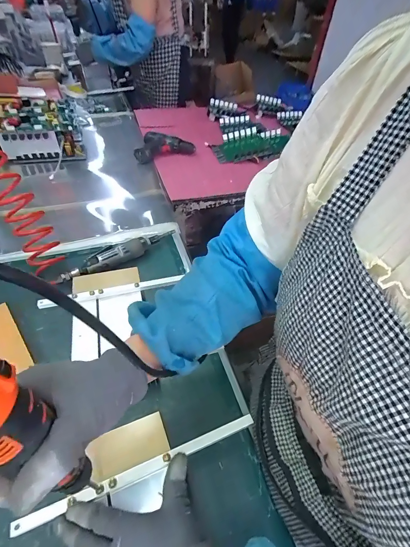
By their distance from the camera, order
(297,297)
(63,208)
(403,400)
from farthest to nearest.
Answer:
(63,208) > (297,297) > (403,400)

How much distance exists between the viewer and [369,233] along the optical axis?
18.7cm

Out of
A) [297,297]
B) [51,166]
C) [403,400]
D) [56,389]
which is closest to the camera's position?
[403,400]

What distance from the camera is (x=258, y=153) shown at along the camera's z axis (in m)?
1.055

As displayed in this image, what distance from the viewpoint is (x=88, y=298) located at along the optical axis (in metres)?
0.527

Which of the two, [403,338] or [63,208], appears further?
[63,208]

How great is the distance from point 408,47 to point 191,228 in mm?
1064

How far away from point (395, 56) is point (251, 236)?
171 millimetres

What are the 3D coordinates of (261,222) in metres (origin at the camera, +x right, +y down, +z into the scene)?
(0.058, -0.053, 0.301)

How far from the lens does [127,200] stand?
2.746 feet

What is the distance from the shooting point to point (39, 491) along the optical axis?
16.7 cm

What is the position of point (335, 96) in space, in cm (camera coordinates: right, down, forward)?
(9.7, -13.2, 21.6)

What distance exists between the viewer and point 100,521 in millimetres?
299

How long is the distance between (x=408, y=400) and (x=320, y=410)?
0.219ft

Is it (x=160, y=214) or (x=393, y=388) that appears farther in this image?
(x=160, y=214)

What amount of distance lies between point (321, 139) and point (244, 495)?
1.409ft

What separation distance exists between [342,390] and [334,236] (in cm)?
10.3

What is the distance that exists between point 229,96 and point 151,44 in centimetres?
135.7

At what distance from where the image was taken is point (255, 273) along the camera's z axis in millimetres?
328

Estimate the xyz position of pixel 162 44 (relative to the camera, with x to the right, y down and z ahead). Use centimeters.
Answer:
(-20.9, -110.9, 140.8)

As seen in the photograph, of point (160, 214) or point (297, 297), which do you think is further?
point (160, 214)

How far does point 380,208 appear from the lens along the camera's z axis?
18.4cm

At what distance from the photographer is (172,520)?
292 mm
